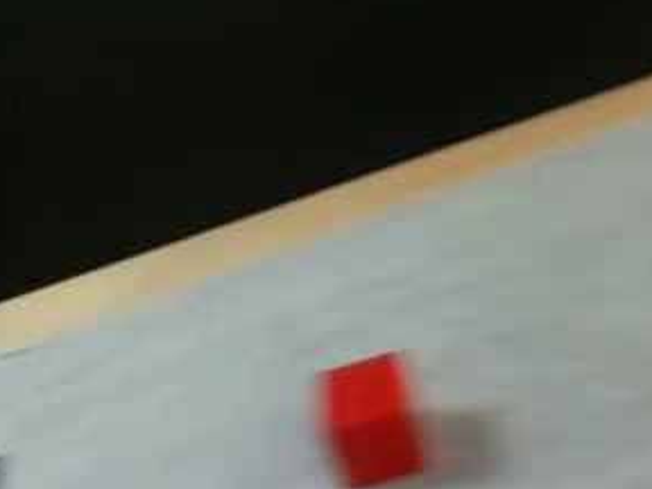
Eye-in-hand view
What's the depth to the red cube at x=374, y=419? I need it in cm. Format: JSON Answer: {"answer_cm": 57.8}
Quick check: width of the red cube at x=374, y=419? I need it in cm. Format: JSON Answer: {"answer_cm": 4.1}
